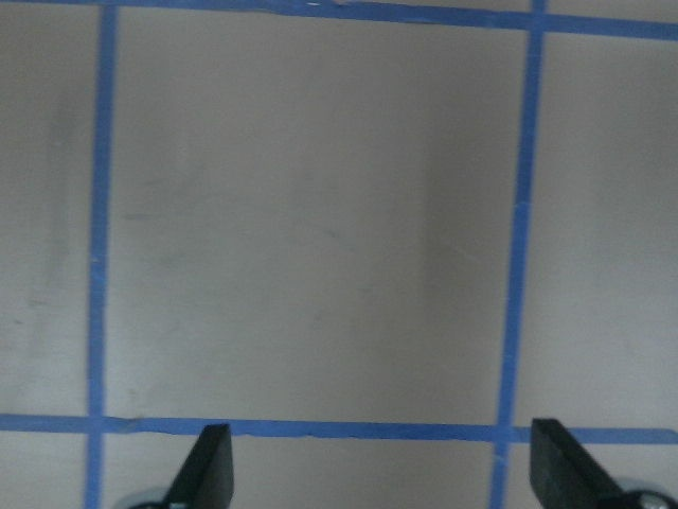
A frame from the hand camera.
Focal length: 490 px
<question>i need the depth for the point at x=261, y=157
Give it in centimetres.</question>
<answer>~27.8 cm.</answer>
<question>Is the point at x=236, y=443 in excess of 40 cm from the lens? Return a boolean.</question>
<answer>False</answer>
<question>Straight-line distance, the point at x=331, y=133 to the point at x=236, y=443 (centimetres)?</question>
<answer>~18.8 cm.</answer>
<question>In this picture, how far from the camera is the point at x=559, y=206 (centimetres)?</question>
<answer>~28.7 cm.</answer>
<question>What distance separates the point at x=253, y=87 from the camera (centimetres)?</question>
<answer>~27.5 cm.</answer>
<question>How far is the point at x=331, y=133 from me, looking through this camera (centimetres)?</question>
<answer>~27.8 cm.</answer>
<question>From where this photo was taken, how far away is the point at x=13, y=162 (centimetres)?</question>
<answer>~27.3 cm.</answer>
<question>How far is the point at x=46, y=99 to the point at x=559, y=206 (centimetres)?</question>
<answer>~29.6 cm.</answer>
